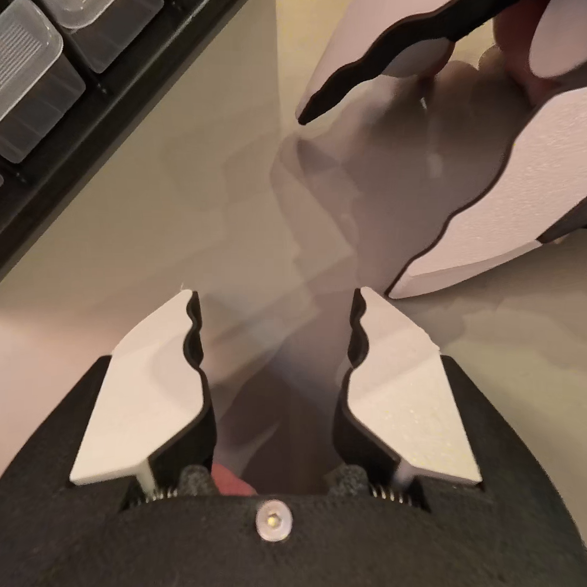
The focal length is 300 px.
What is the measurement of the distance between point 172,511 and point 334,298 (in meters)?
0.112

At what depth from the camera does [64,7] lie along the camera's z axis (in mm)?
120

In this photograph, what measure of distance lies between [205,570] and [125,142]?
0.196 m

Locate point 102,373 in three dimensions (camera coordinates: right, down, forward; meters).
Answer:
(-0.053, 0.022, 0.077)

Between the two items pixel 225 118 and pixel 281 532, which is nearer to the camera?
pixel 281 532

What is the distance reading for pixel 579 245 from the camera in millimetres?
150

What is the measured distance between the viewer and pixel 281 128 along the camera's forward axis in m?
0.169

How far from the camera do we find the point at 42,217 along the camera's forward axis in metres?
0.152

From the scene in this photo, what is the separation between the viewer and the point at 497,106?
6.66 inches

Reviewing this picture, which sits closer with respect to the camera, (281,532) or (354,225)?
(281,532)

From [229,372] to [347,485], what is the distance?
9.2 cm

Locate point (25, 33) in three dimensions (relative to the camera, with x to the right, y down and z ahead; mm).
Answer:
(-102, -97, 114)

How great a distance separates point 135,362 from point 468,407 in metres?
0.089

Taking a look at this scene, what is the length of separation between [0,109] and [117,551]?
15.8 centimetres

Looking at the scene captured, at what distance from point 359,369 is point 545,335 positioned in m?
0.111

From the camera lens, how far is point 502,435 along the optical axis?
0.067m

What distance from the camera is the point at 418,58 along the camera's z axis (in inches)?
5.97

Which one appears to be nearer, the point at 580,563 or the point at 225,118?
the point at 580,563

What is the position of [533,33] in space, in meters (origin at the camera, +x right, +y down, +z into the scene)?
(0.097, -0.105, 0.136)

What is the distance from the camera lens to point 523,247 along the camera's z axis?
0.335 ft

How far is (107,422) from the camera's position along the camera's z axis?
64 mm
